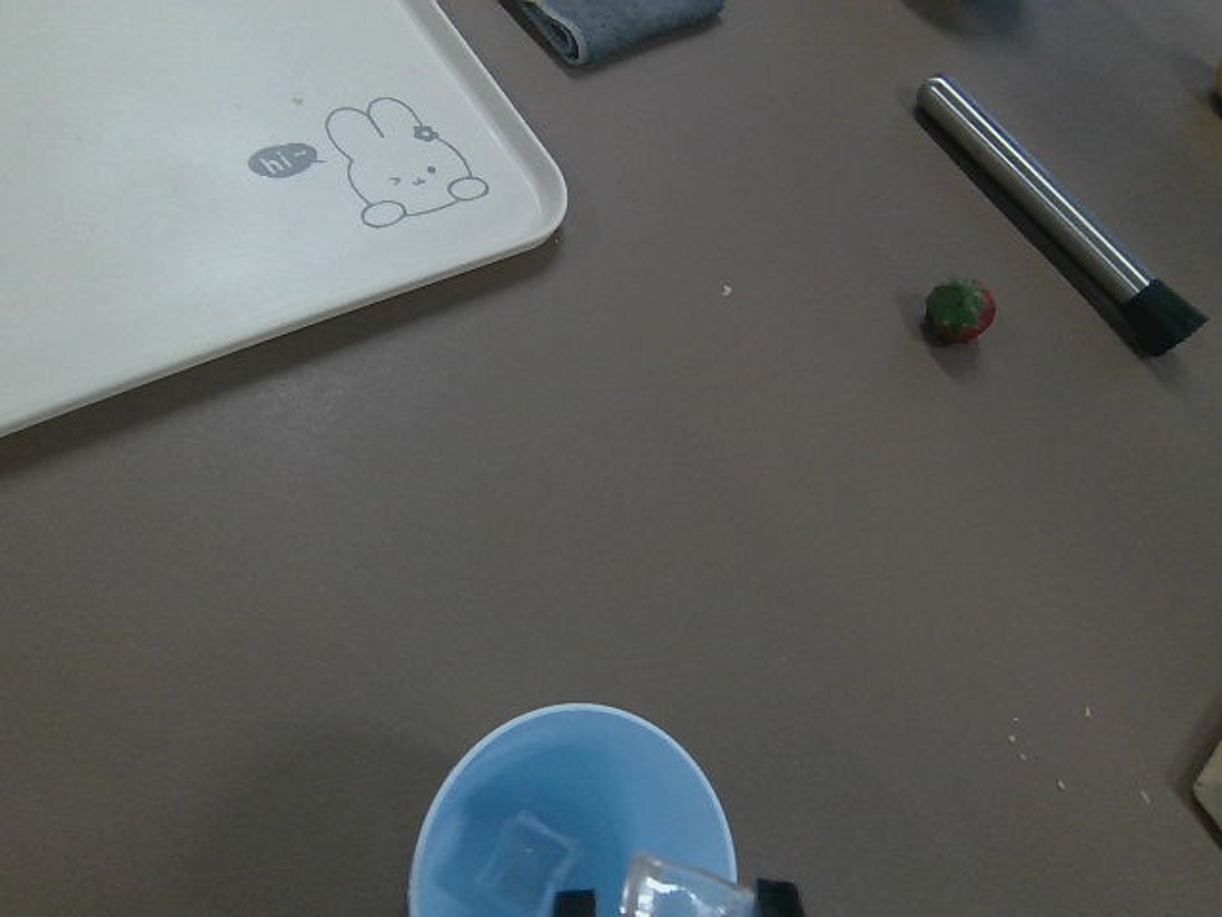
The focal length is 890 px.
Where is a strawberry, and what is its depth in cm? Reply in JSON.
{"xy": [961, 306], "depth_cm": 42.6}
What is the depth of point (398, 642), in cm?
29.2
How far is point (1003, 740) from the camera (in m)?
0.35
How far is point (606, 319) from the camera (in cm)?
38.0
